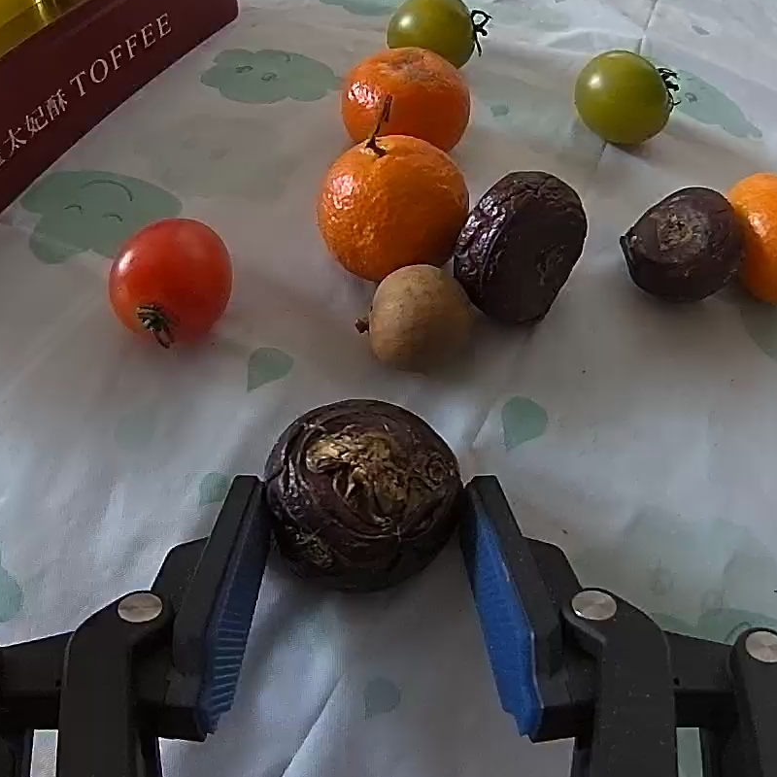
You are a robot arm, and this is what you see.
1. how wide would u say the wrinkled dark purple passion fruit at <362, 492> is
Measure in mm. Leave out the unit.
37
2. Guess how far the wrinkled dark purple passion fruit at <362, 492> is from the lens. Measure in mm. Leave out the unit.
105
